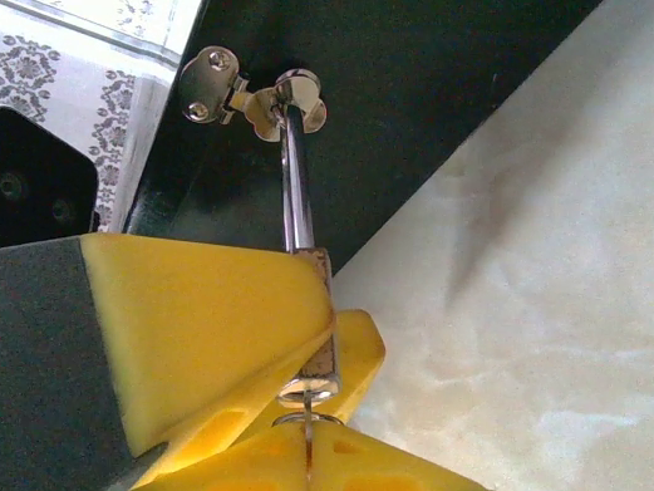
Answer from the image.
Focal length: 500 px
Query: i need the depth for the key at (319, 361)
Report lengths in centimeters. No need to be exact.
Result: 9 centimeters
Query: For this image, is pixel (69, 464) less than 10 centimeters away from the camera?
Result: yes
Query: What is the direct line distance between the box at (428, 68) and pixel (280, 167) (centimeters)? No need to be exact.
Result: 5 centimeters
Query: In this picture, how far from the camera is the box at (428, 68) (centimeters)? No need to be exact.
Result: 13 centimeters
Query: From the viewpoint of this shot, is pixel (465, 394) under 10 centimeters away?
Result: no
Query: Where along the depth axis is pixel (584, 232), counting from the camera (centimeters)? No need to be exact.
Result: 11 centimeters
